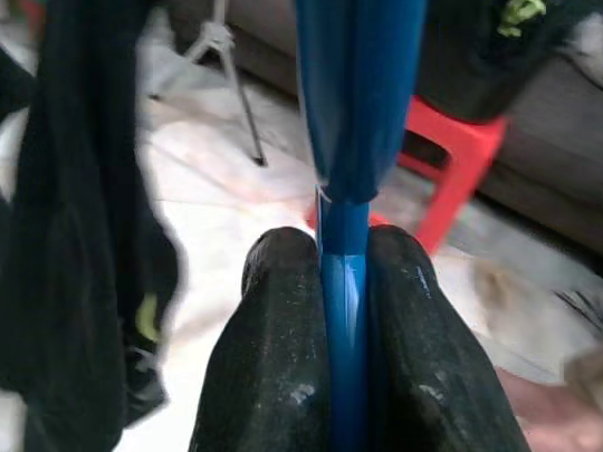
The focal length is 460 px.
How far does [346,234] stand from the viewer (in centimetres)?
7.6

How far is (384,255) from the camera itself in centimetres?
7.6

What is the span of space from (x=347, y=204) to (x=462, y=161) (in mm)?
959

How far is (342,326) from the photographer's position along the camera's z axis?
0.073 metres

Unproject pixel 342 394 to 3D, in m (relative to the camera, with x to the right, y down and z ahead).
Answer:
(0.006, 0.026, 0.071)

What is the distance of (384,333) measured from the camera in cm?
6.8

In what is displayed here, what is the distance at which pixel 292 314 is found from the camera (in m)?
0.069

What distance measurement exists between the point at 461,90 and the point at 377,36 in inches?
35.73

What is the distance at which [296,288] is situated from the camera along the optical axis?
7.4 centimetres

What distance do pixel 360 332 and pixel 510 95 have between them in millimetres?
936

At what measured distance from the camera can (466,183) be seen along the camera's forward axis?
985 millimetres

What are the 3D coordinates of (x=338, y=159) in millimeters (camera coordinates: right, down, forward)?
(5, -10, 65)

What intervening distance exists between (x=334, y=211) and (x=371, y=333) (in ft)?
0.067

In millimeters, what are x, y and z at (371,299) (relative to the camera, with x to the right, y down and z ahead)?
(11, 12, 74)

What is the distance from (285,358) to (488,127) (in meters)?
0.983

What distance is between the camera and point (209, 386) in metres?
0.062

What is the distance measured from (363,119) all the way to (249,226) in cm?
110.4

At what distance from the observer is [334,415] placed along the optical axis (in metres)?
0.069
